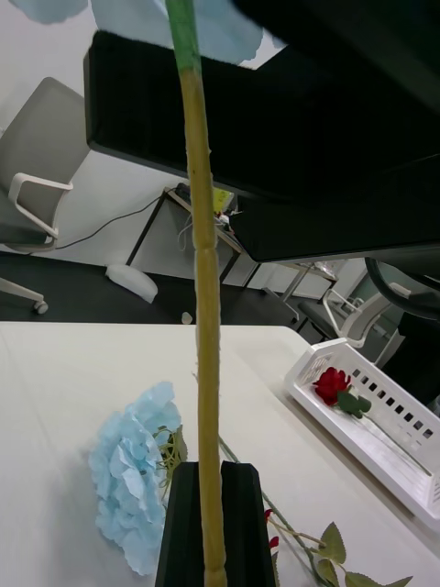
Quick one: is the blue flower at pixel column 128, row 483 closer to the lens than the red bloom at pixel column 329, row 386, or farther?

closer

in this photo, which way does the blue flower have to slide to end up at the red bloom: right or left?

right

